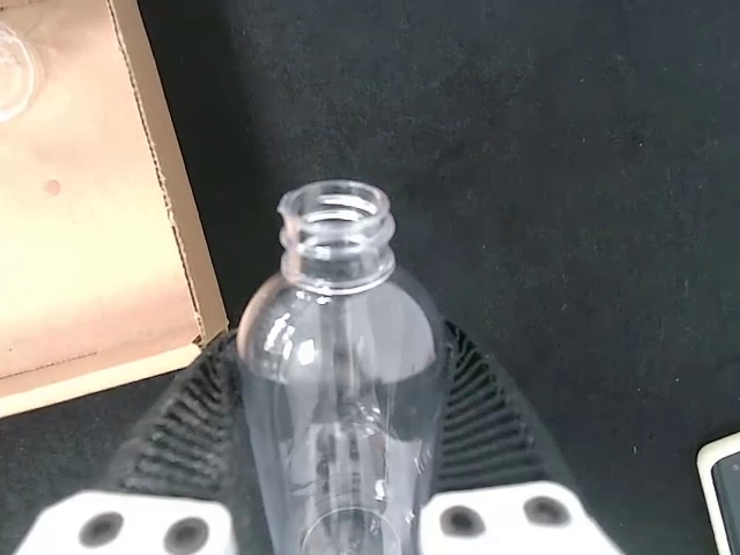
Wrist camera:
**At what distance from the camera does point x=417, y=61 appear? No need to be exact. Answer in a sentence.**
From the lens, point x=417, y=61 is about 22 cm away.

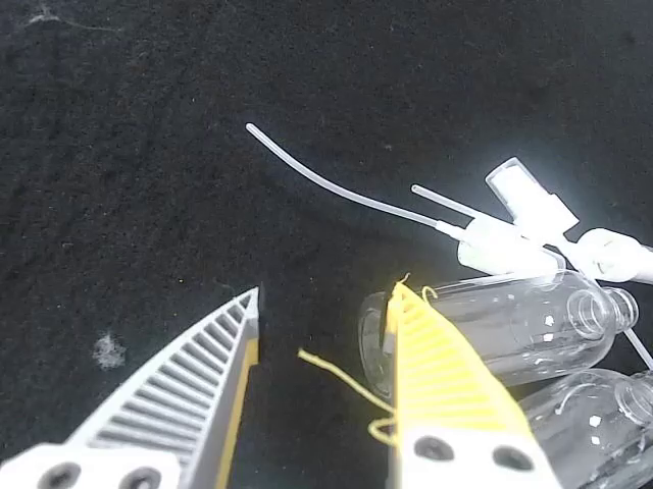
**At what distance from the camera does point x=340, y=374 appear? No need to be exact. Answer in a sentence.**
From the lens, point x=340, y=374 is about 18 cm away.

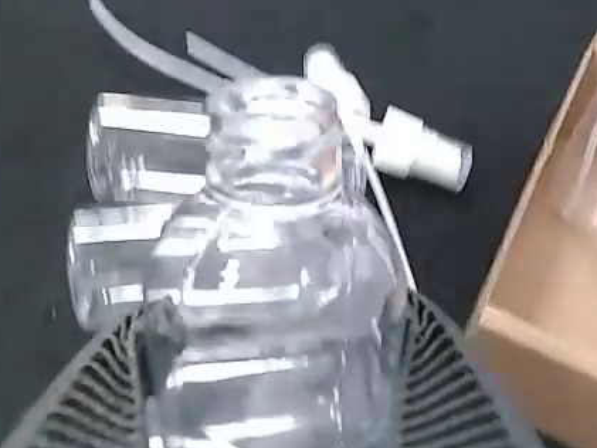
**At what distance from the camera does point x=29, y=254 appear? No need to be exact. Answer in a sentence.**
From the lens, point x=29, y=254 is about 26 cm away.

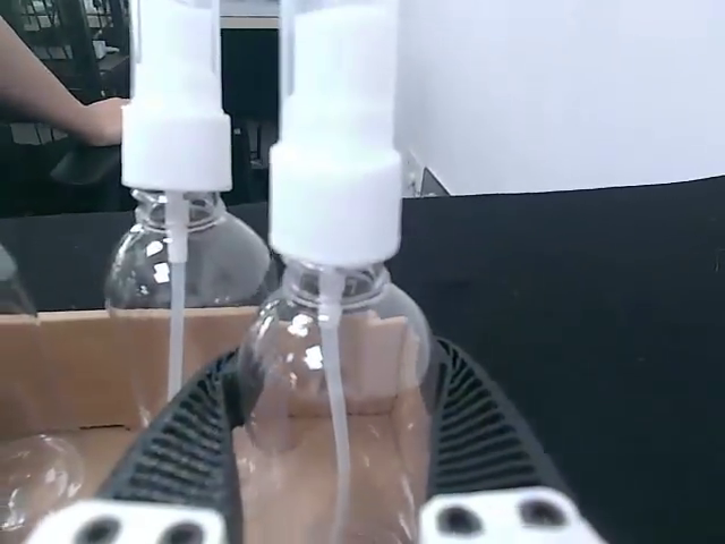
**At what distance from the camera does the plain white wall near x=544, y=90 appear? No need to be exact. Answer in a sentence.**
From the lens, the plain white wall near x=544, y=90 is about 78 cm away.

